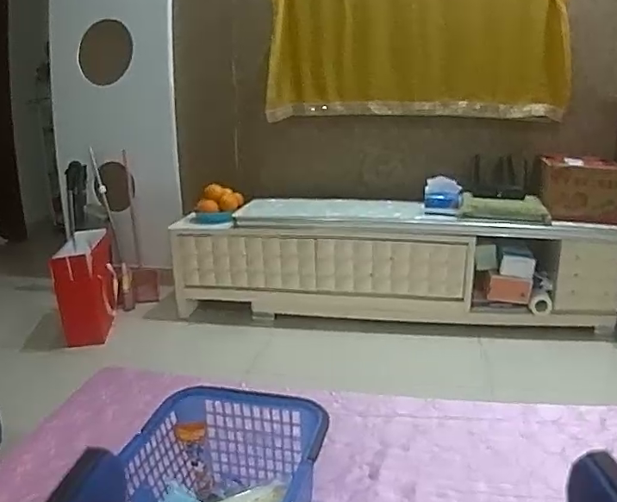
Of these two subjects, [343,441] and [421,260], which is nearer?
[343,441]

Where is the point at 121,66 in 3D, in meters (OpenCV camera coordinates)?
(-0.853, -0.842, 2.188)

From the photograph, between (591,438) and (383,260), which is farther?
(383,260)

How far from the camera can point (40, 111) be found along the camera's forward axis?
10.975 feet

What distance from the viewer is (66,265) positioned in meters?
1.762

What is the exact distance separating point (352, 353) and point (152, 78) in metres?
1.456

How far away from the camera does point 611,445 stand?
1.923 ft

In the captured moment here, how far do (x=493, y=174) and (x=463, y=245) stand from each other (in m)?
0.407

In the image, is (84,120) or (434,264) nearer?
(434,264)

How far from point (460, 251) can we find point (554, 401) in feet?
2.036

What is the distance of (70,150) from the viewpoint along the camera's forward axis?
233.0 cm

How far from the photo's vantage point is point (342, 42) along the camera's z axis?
192.9 cm

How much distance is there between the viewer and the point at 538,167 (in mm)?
1965

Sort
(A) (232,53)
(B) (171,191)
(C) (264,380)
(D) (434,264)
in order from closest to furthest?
(C) (264,380) → (D) (434,264) → (A) (232,53) → (B) (171,191)

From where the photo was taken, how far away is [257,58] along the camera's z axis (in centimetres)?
210.1

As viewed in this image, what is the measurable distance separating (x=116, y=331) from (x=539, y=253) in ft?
5.438

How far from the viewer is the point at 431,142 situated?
2.041m

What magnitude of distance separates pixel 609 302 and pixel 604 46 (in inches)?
40.39

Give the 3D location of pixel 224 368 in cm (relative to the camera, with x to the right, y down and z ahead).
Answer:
(-28.2, 38.7, 171.0)

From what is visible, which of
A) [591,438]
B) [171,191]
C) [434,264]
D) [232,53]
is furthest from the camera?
[171,191]

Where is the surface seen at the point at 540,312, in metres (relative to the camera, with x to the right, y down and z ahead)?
(0.849, 0.216, 1.791)

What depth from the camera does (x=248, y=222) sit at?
1.927 metres

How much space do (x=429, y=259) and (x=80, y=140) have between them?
1682 millimetres
